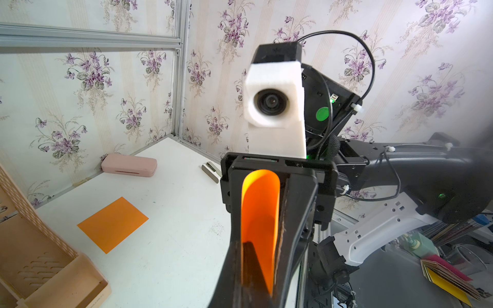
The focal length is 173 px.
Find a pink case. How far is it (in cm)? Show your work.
Position in the image: (128, 164)
Edges: (128, 175), (130, 155)
Size in pixels = √((130 - 128)² + (175 - 155)²) = 20 px
True size ≈ 7.1 cm
Depth = focal length × true size / size in pixels = 173 × 7.1 / 20 = 61.4 cm
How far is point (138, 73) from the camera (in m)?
0.618
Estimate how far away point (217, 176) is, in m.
0.695
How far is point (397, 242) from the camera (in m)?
0.703
